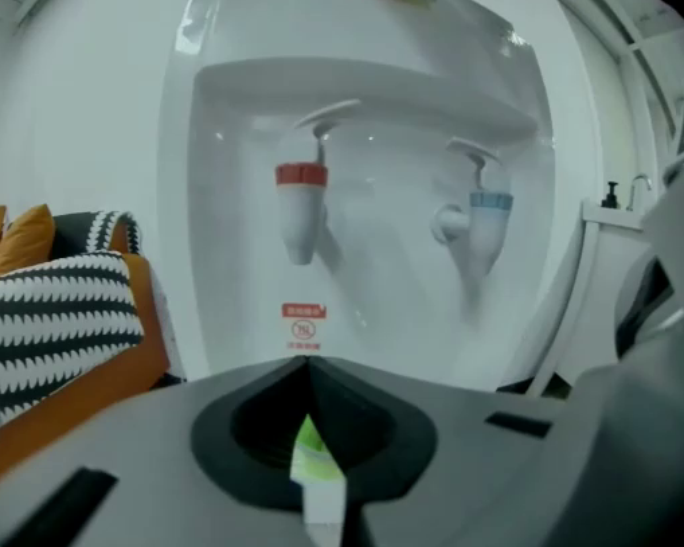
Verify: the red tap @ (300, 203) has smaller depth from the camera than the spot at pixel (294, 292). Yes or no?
yes
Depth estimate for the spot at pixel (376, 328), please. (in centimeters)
It's 16.6 centimeters away.
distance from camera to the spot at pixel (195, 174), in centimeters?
Looks like 9.1 centimeters.
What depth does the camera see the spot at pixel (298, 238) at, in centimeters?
It's 10.2 centimeters away.
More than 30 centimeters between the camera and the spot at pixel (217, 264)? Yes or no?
no
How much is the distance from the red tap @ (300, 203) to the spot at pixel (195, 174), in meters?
Around 0.072 meters, point to point.
